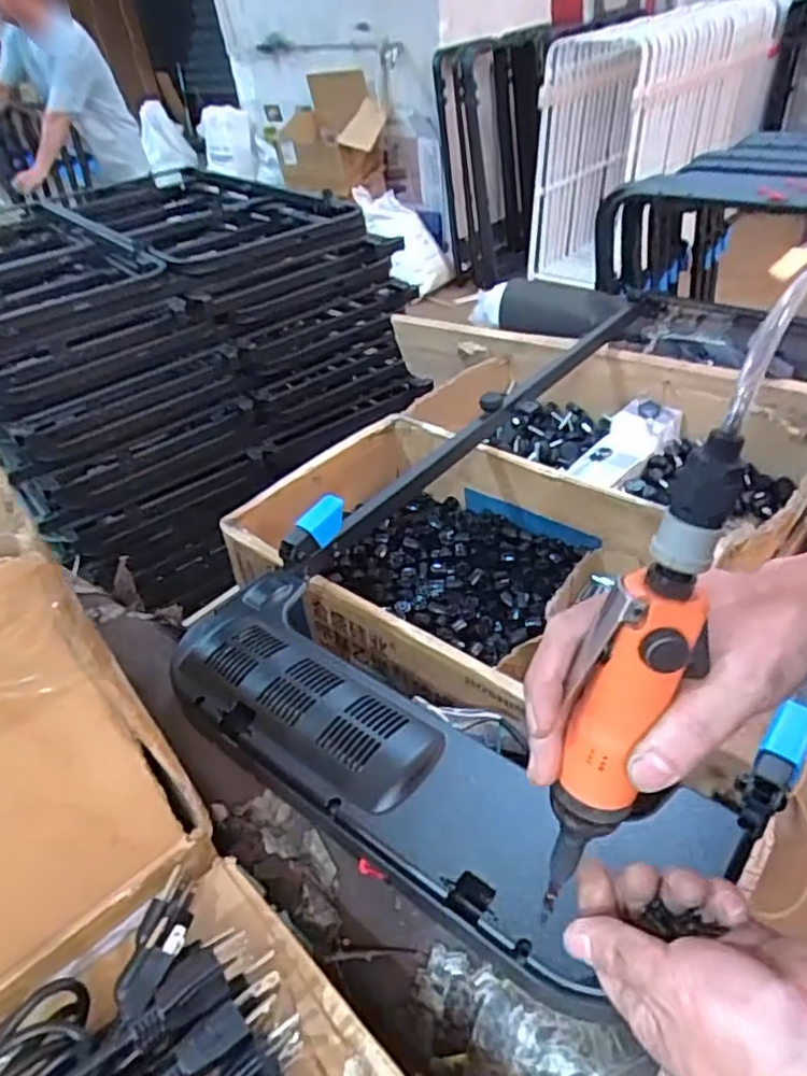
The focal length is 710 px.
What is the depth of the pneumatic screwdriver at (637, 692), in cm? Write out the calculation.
Opposite edges: (693, 452), (572, 876)
Real span parallel to the image plane ≈ 20.2 cm
Span in the image = √((693 − 572)² + (876 − 452)²) = 441 px
Distance from the camera = focal length × real span ÷ span in the image = 710 × 20.2 ÷ 441 = 32.5 cm
